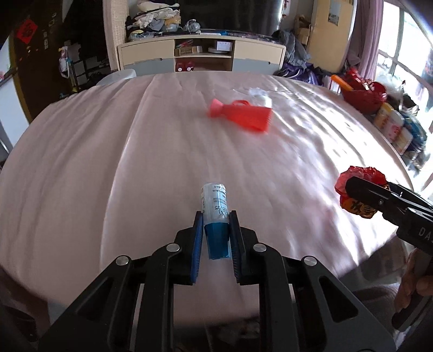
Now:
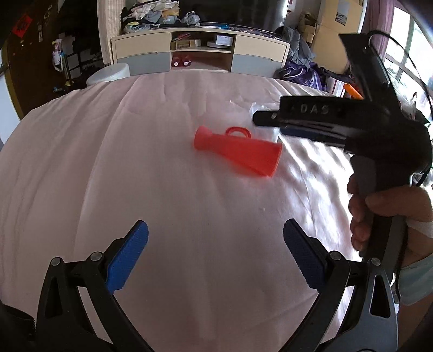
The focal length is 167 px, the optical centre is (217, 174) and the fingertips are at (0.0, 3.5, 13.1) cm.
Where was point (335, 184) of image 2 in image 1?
[320, 141]
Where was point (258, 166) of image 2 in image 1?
[256, 124]
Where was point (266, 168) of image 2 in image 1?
[262, 125]
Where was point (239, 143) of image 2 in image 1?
[242, 109]
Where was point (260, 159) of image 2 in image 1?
[257, 119]
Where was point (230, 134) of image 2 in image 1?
[235, 104]
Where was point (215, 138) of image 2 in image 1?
[224, 107]
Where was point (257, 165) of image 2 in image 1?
[256, 123]
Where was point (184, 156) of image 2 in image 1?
[202, 121]
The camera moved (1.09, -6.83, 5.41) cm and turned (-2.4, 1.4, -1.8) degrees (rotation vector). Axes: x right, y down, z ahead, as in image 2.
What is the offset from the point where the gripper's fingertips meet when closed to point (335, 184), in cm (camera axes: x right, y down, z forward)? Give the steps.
In image 1: (320, 141)
Lens distortion: too large to triangulate
Depth by eye ≈ 17.6 cm
Right of the camera ≈ 15.2 cm
Down from the camera ≈ 1.3 cm
From the fingertips = (right, down, depth) - fingertips = (15.2, 1.3, 17.6) - (0.0, 3.5, 13.1) = (15.2, -2.2, 4.5) cm
Between the fingers? no
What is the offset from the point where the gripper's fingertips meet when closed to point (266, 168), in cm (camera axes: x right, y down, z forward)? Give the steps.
In image 1: (262, 125)
Lens distortion: too large to triangulate
Depth by eye ≈ 15.5 cm
Right of the camera ≈ 4.7 cm
Down from the camera ≈ -0.6 cm
From the fingertips = (right, down, depth) - fingertips = (4.7, -0.6, 15.5) - (0.0, 3.5, 13.1) = (4.7, -4.1, 2.4) cm
Between the fingers? no
